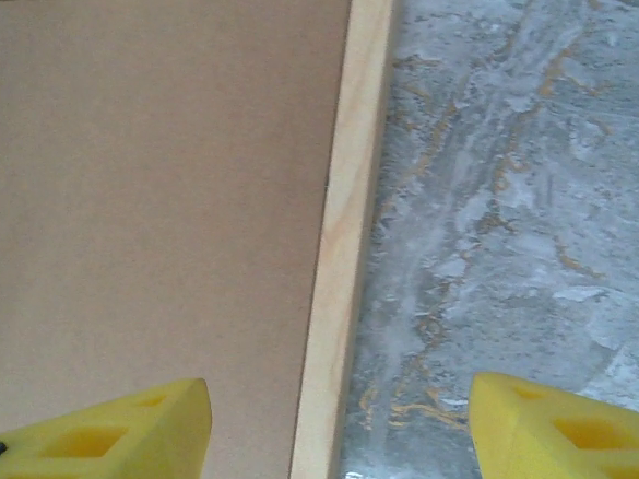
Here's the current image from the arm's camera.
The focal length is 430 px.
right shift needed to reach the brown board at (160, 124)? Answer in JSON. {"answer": false}
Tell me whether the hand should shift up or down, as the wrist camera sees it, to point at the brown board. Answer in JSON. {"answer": "up"}
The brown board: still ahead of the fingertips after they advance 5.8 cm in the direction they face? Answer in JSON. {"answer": true}
